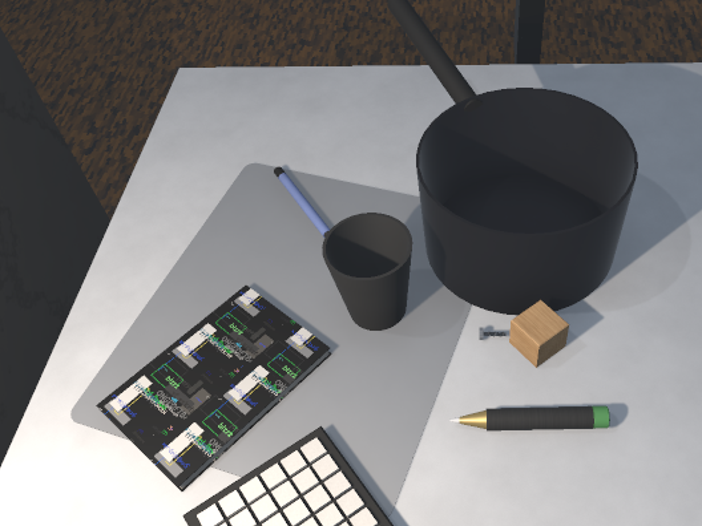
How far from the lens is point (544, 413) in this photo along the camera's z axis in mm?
591

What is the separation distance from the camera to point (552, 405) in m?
0.615

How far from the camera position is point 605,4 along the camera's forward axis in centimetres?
216.4

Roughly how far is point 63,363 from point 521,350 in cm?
43.4

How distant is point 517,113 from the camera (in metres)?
0.739

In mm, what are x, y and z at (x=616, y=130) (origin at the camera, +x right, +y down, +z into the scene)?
(250, -125, 673)

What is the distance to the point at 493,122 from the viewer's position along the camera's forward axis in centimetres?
74.7

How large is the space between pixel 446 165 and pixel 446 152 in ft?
0.055

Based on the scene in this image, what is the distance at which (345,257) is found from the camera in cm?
68.4

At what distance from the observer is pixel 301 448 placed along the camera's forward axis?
0.604 m

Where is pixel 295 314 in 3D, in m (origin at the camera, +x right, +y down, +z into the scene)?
(-0.053, 0.050, 0.718)

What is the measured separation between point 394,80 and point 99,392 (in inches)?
20.60

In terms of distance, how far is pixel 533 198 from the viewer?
30.40 inches

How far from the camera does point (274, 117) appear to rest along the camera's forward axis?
3.035ft

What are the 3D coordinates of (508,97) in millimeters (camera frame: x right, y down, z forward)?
(158, -166, 725)
